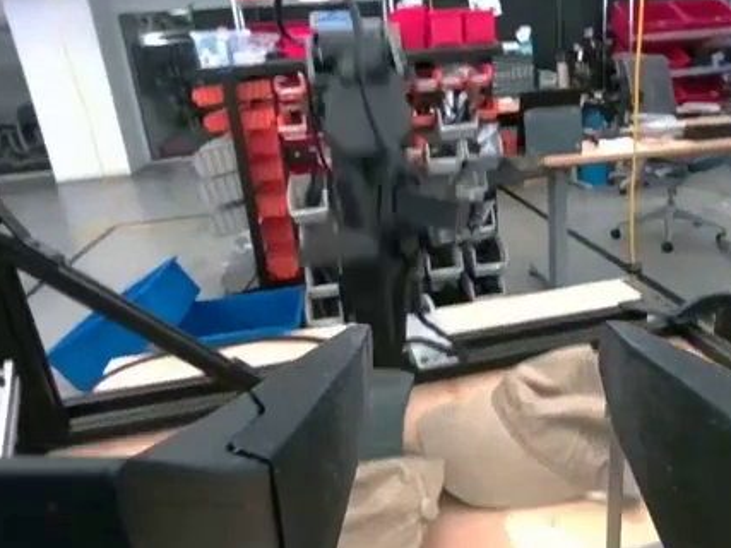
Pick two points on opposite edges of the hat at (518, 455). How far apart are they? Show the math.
Physical size ≈ 12.0 cm
Edges: (503, 378), (528, 505)
Size in pixels = √((528 - 503)² + (505 - 378)²) = 129 px
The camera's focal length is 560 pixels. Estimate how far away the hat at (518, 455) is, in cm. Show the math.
Distance from the camera = focal length · physical size / size in pixels = 560 · 12.0 / 129 = 52.1 cm
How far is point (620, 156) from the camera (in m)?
2.418
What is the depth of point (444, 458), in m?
0.492
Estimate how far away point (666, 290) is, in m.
2.874
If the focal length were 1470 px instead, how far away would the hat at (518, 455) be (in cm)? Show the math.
Distance from the camera = focal length · physical size / size in pixels = 1470 · 12.0 / 129 = 136.7 cm
